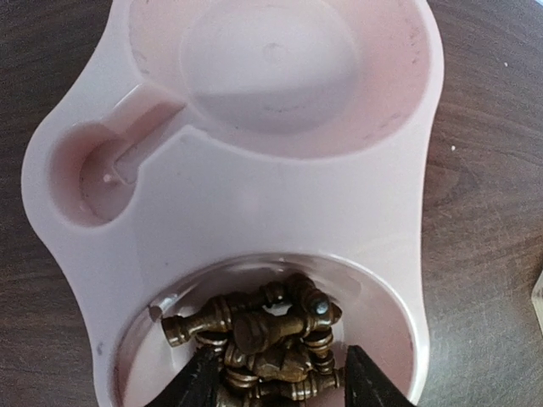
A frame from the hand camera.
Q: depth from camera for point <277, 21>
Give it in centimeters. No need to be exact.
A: approx. 13 cm
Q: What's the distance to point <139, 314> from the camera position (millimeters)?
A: approx. 80 mm
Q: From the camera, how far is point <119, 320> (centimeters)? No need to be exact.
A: approx. 8 cm
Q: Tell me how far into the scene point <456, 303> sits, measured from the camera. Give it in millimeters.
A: approx. 164 mm
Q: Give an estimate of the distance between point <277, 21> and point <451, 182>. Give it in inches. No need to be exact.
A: approx. 6 in
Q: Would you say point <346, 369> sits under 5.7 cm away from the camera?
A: no
